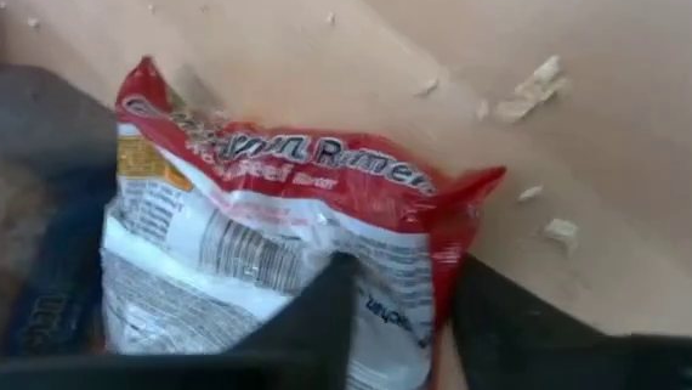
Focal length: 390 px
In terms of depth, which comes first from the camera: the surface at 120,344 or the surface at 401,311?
The surface at 401,311.
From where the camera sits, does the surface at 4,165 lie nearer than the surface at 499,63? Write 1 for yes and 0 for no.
0
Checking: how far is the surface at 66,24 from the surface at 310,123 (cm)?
12.9 cm.
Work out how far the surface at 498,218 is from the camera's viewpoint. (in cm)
10.4 cm.
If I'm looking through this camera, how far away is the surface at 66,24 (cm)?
17.3 cm.
